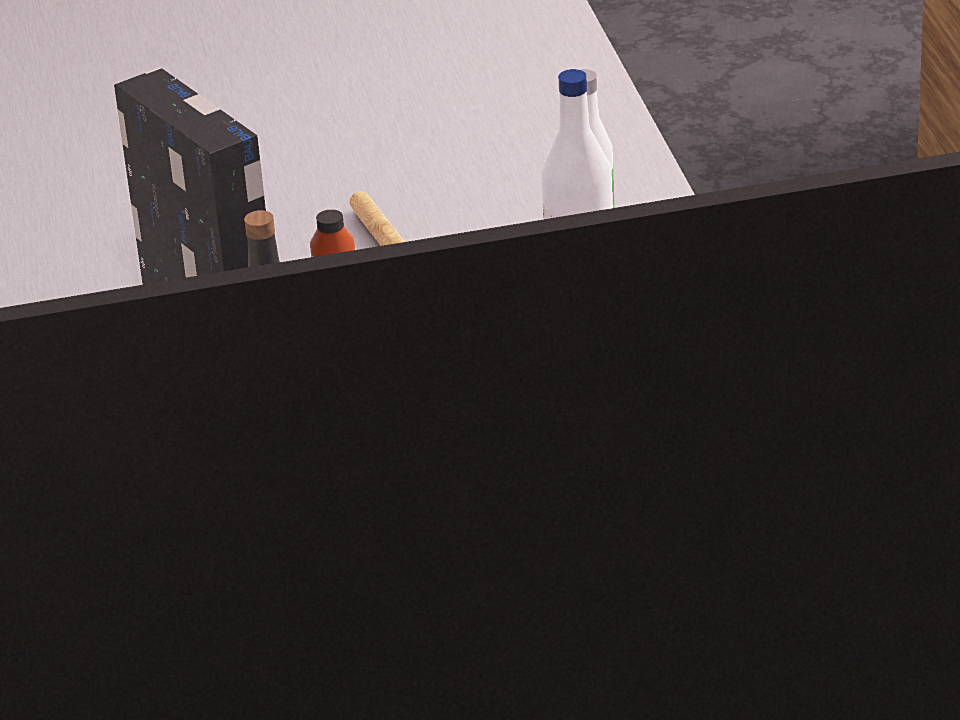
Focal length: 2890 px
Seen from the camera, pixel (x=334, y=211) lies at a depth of 3.2 metres.
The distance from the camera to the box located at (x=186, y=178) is 3.1 metres.
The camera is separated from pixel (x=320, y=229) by 3.2 metres.
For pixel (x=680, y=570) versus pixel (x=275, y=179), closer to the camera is pixel (x=680, y=570).
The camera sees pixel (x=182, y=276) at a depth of 3.2 metres.
